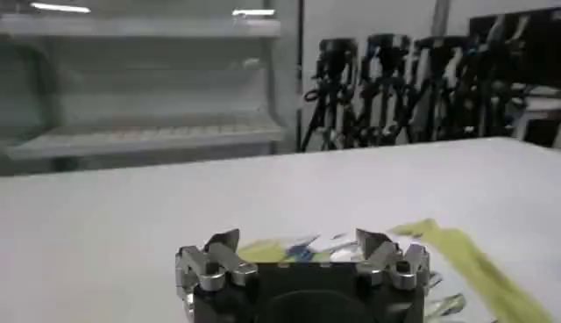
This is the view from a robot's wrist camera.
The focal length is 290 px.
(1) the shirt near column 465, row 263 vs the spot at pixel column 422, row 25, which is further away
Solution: The spot at pixel column 422, row 25.
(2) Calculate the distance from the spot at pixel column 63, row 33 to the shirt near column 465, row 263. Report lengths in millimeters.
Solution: 1077 mm.
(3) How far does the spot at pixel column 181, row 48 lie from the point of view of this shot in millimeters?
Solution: 1252 mm.
